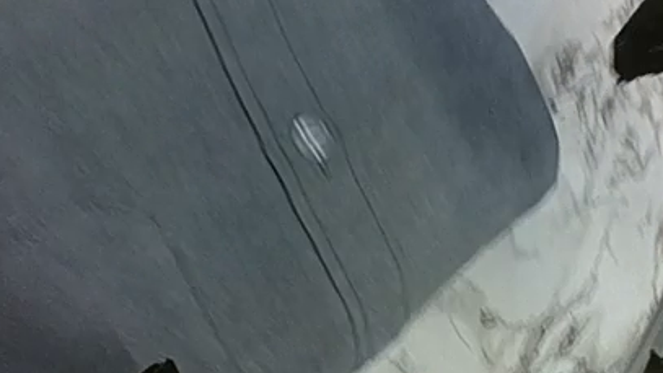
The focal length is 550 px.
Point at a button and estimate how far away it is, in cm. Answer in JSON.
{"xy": [311, 137], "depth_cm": 18.8}
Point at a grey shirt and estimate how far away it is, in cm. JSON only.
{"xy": [210, 105], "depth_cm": 16.5}
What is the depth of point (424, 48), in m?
0.235
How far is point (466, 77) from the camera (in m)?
0.251
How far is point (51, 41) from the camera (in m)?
0.136
